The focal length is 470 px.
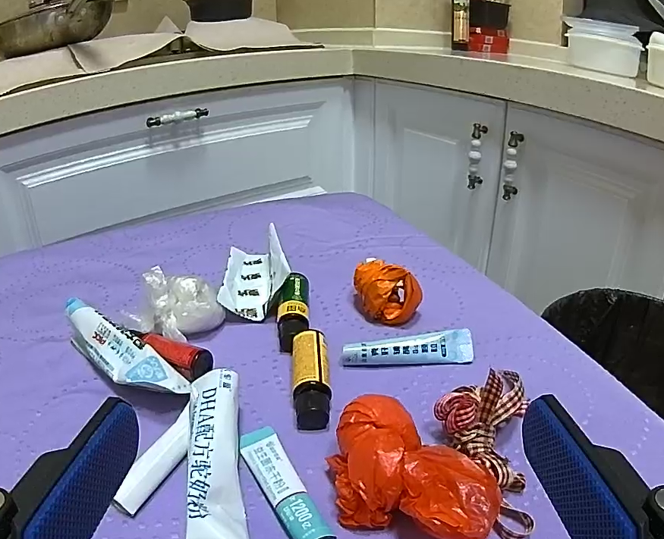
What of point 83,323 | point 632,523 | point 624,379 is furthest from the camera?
point 624,379

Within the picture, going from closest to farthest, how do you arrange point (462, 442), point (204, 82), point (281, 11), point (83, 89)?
point (462, 442), point (83, 89), point (204, 82), point (281, 11)

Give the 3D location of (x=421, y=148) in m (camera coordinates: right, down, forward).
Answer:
(0.178, -0.242, 0.900)

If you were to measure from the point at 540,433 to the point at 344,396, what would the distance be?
19.6 centimetres

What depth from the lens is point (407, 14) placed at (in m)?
1.07

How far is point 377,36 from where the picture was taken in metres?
1.05

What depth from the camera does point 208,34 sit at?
35.06 inches

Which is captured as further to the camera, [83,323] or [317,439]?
[83,323]

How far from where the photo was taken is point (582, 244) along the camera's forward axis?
26.32 inches

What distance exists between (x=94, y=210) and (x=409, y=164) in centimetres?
62.9

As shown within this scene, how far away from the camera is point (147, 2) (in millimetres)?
1128

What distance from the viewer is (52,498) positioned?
0.225 ft

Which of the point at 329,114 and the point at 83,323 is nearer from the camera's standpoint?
the point at 83,323

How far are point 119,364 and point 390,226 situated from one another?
1.073 ft

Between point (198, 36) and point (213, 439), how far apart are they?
0.91 metres

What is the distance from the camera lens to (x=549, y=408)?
0.10 m

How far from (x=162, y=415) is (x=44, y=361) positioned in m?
0.12

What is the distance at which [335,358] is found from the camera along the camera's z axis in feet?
1.04

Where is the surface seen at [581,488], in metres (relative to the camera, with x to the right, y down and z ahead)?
(0.051, 0.045, 0.078)

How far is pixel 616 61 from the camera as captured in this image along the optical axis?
78.0 centimetres

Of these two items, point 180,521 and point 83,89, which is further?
point 83,89

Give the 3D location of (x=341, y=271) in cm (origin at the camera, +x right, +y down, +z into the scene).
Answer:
(0.8, 0.1, 42.6)

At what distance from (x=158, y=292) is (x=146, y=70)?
568 mm
